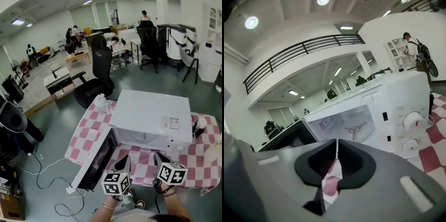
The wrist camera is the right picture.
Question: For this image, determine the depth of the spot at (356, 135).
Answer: From where the picture was taken, the spot at (356, 135) is about 329mm away.

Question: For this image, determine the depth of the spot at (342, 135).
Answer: From where the picture was taken, the spot at (342, 135) is about 393mm away.

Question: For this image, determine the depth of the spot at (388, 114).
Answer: From where the picture was taken, the spot at (388, 114) is about 129mm away.

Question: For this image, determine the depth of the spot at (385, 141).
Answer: From where the picture was taken, the spot at (385, 141) is about 168mm away.

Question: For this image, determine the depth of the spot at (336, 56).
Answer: From where the picture was taken, the spot at (336, 56) is about 2073mm away.

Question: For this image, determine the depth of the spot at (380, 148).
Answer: From where the picture was taken, the spot at (380, 148) is about 189mm away.

